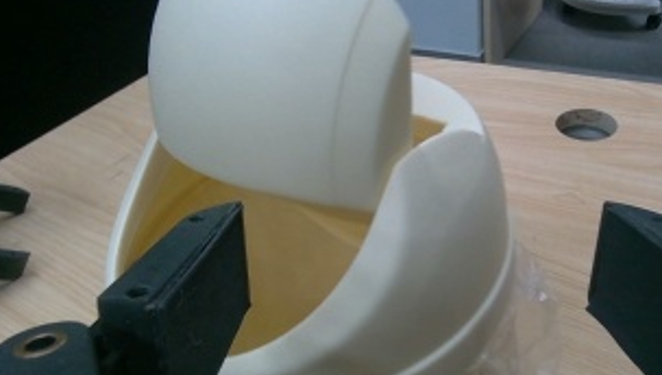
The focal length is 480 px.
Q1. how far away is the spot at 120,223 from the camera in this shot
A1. 6.4 in.

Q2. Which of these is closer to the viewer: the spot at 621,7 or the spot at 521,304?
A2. The spot at 521,304.

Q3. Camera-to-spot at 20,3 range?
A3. 38.9 in.

